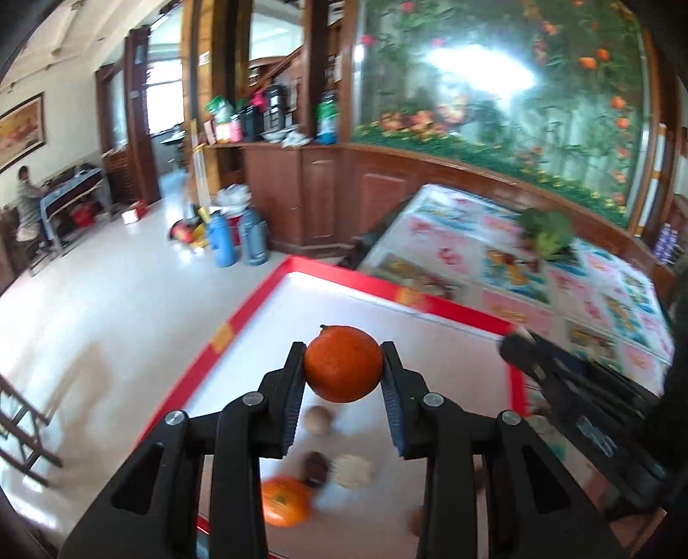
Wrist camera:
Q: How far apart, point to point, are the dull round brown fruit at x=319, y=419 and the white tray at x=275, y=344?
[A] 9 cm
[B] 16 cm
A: A
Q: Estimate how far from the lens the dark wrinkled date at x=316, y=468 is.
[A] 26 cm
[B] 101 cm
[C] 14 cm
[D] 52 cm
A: C
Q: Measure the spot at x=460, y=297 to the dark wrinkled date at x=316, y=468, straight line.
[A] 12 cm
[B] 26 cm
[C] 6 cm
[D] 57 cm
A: B
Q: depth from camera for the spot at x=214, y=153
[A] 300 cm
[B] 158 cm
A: B
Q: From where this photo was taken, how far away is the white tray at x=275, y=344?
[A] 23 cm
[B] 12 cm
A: A
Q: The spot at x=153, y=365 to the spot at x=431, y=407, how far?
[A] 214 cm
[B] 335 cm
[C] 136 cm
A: C
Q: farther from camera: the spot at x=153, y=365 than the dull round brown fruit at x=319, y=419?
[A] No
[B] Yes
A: B
